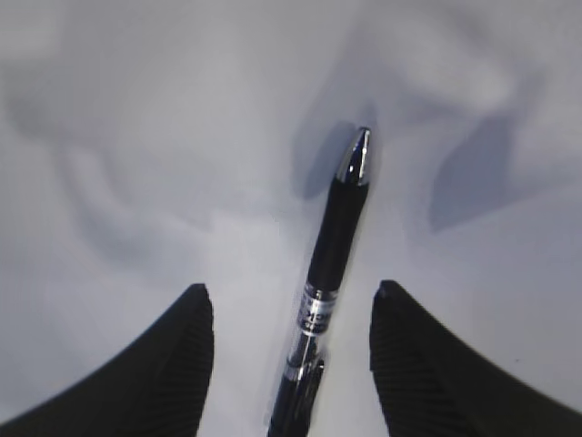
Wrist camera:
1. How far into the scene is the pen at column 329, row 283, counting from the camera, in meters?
From where the picture was taken, the pen at column 329, row 283 is about 0.144 m away.
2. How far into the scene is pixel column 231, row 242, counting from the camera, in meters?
From where the picture was taken, pixel column 231, row 242 is about 0.161 m away.
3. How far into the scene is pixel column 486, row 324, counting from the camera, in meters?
From where the picture was taken, pixel column 486, row 324 is about 0.149 m away.
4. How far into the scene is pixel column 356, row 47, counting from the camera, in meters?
From where the picture was taken, pixel column 356, row 47 is about 0.125 m away.
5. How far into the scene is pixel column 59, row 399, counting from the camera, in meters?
From where the picture was taken, pixel column 59, row 399 is about 0.068 m away.
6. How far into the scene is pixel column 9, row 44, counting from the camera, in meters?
From where the picture was taken, pixel column 9, row 44 is about 0.150 m away.
